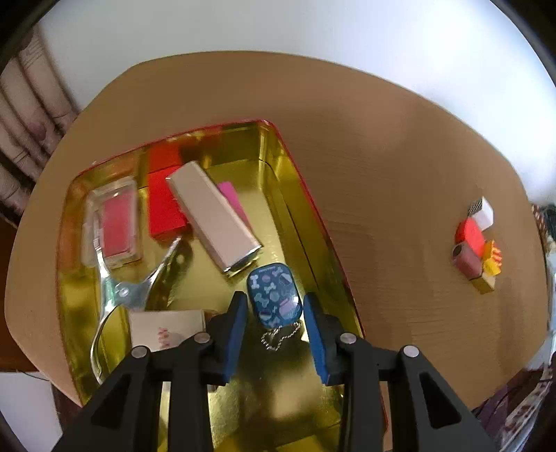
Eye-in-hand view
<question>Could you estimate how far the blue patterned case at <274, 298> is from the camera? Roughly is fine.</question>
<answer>approx. 11 cm</answer>
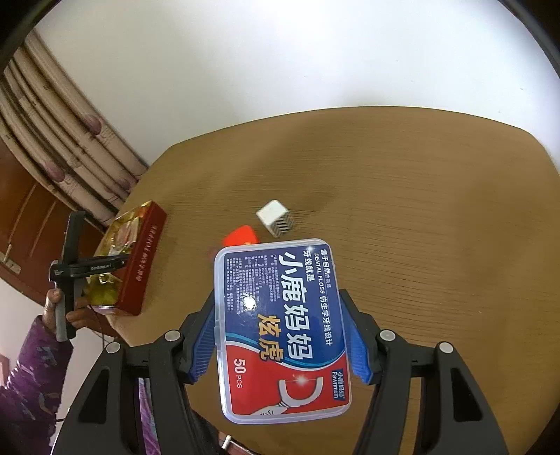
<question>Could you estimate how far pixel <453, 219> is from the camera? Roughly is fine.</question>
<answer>approx. 18 cm</answer>
